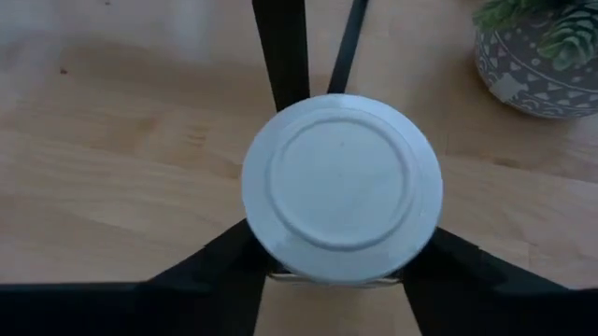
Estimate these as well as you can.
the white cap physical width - 4.8cm
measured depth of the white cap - 6.9cm
